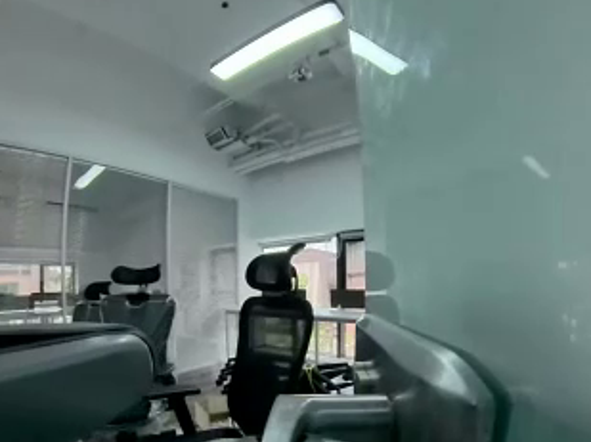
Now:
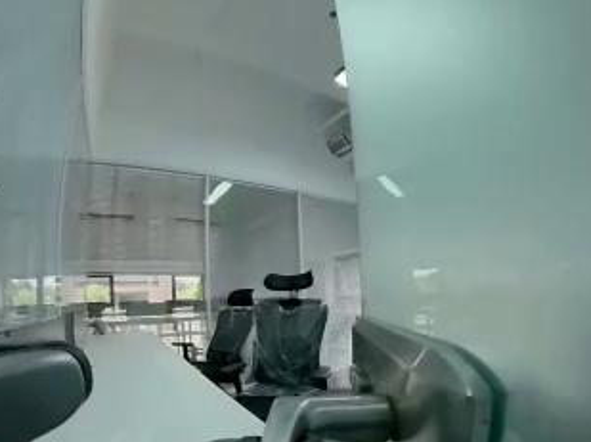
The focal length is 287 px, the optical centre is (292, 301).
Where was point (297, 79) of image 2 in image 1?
[180, 64]
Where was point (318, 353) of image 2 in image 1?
[165, 349]
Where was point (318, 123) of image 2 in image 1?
[198, 112]
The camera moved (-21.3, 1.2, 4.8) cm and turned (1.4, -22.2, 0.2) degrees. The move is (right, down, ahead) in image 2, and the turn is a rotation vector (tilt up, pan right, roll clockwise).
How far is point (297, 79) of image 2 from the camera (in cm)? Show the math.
Same point in image 1: (180, 64)
Lens distortion: too large to triangulate
Depth ≈ 307.0 cm
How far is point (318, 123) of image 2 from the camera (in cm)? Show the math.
Same point in image 1: (198, 112)
Lens distortion: too large to triangulate
Depth ≈ 384.8 cm
